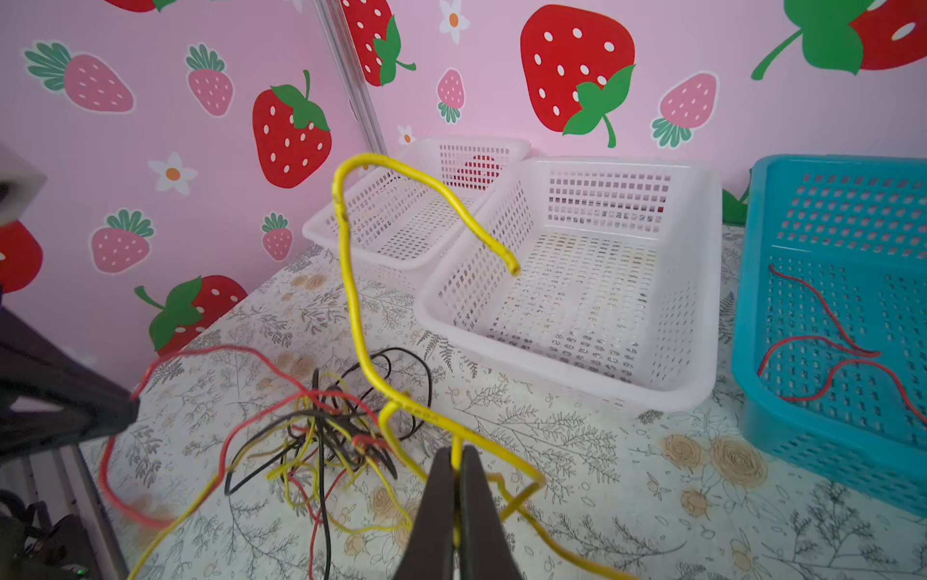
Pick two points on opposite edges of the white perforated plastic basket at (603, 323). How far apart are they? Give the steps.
Real size ≈ 26.8 cm
Opposite edges: (431, 276), (719, 291)
Apparent size = sqrt((719 - 431)^2 + (291 - 276)^2) = 288 px
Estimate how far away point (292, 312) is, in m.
0.546
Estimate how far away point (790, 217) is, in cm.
40.3
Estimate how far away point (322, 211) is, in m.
0.546
